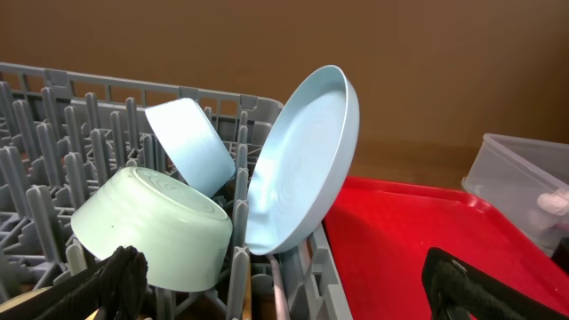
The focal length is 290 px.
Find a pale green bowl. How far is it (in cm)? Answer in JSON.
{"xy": [145, 212], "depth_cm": 18.0}
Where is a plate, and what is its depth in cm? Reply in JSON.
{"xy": [308, 148], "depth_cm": 29.9}
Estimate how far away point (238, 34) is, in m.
0.53
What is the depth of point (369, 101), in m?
0.64
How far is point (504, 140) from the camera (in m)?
0.50
